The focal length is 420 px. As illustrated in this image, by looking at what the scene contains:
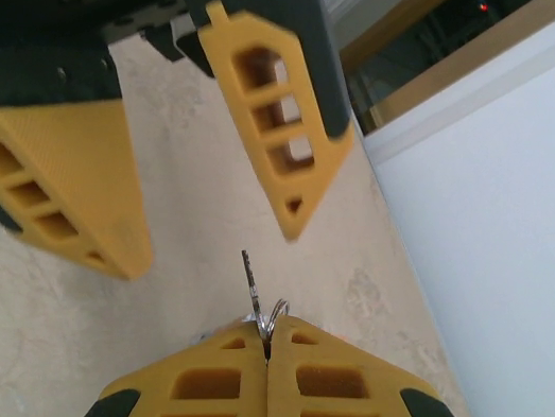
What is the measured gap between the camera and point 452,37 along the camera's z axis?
368.5cm

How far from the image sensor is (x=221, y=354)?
0.08 m

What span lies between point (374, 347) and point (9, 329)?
1.324 ft

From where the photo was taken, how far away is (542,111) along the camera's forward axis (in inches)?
24.47

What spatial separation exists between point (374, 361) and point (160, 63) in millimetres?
463

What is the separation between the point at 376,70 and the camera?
296.2cm

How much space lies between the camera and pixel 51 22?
0.358ft

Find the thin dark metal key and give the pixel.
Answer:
[247,277]

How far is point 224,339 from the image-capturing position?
0.08 m

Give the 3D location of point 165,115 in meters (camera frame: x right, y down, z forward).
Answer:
(-0.121, -0.100, 0.442)

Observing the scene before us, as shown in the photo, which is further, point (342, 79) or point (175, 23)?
point (175, 23)

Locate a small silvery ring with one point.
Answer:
(274, 313)

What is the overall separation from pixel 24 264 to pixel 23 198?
21.4 cm

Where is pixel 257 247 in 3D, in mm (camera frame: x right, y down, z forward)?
(-22, 42, 458)

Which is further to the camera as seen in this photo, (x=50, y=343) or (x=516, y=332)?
(x=516, y=332)

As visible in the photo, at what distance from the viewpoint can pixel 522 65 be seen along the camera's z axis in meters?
0.64

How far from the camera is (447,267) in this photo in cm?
72.8

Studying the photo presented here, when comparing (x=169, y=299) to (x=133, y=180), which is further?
(x=169, y=299)

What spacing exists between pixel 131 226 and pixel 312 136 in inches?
2.82
